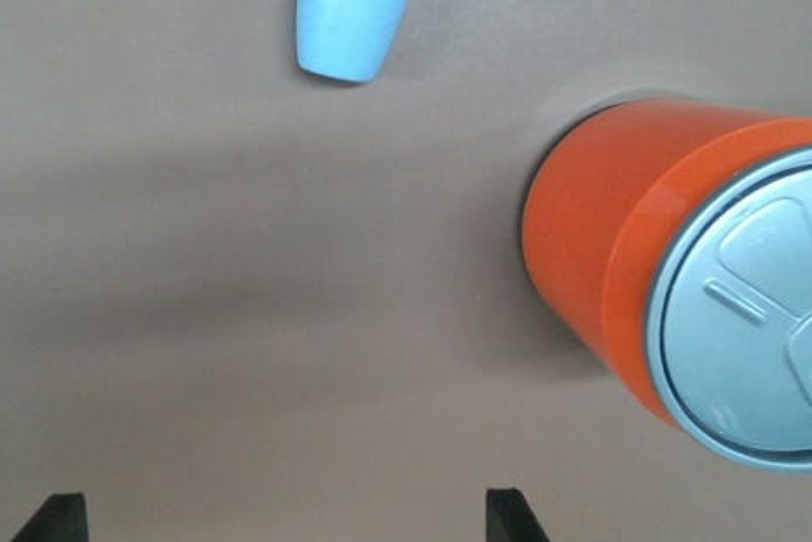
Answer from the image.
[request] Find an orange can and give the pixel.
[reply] (676, 278)
